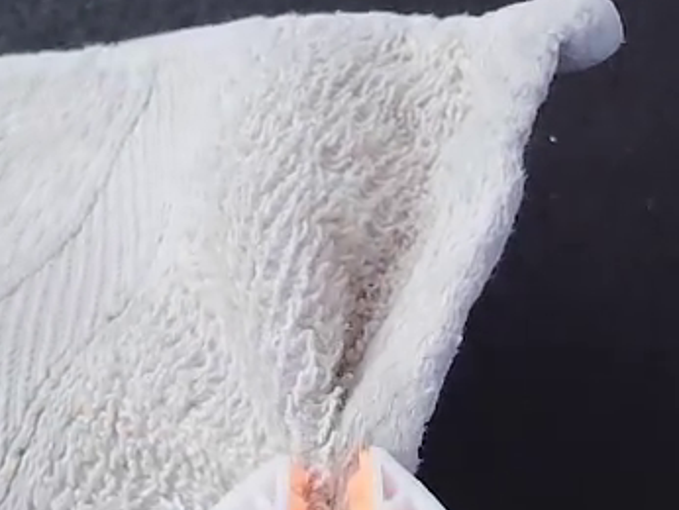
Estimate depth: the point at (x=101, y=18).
approx. 23.4 centimetres

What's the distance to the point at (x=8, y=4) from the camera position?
approx. 24.2 centimetres

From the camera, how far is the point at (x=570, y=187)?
approx. 19.8 centimetres

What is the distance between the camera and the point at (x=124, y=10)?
approx. 23.3 centimetres

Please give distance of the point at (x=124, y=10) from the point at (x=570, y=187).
approx. 10.6 centimetres

